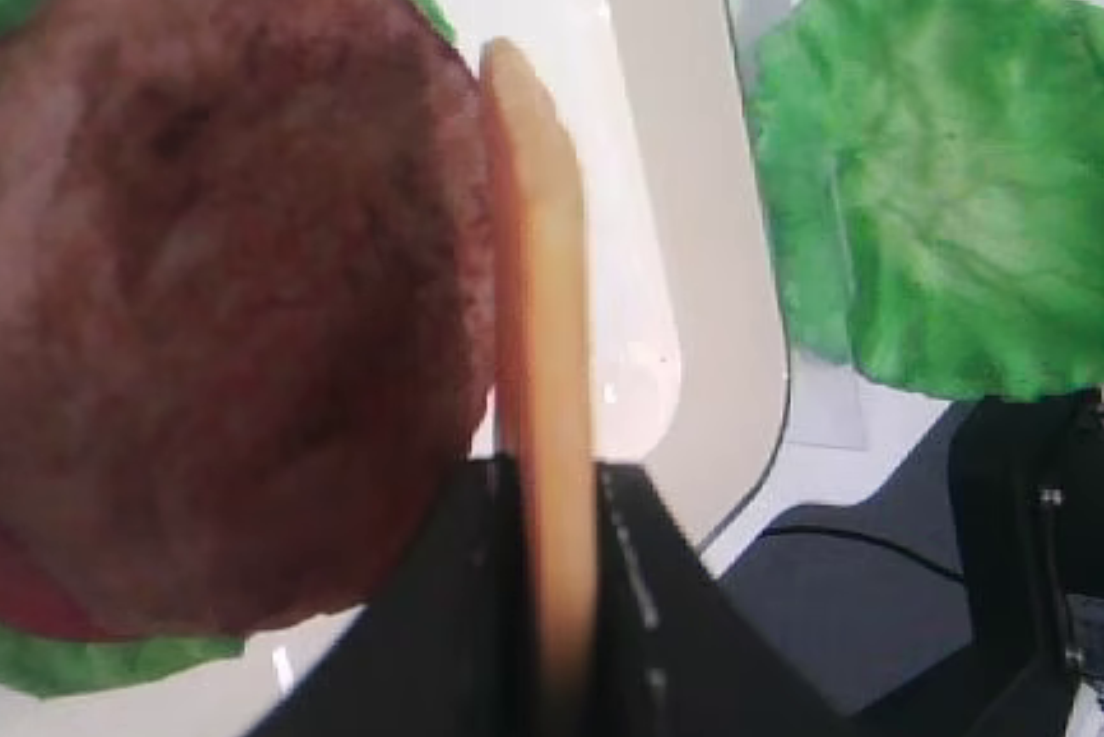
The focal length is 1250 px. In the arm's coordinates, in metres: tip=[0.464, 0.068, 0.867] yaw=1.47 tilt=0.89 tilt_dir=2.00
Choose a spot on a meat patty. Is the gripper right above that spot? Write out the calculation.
Meat patty: at (192, 243)
Going straight down, the gripper lands at: (268, 464)
Offset right in the image ~ -0.011 m
Offset up in the image ~ 0.027 m
Image right, in the arm's axes = (cos(yaw), sin(yaw)) = (cos(1.47), sin(1.47)) = (0.101, 0.995)
Image up, in the arm's axes = (-sin(yaw), cos(yaw)) = (-0.995, 0.101)
Move = offset right * image right + offset up * image up = -0.011 * (0.101, 0.995) + 0.027 * (-0.995, 0.101) = (-0.028, -0.008) m
Goal = tip + move = (0.464, 0.068) + (-0.028, -0.008) = (0.436, 0.060) m
Distance to move = sqrt((-0.028)**2 + (-0.008)**2) = 0.029 m
Lined up (within 0.02 m)? 0.029 >= 0.02, so no
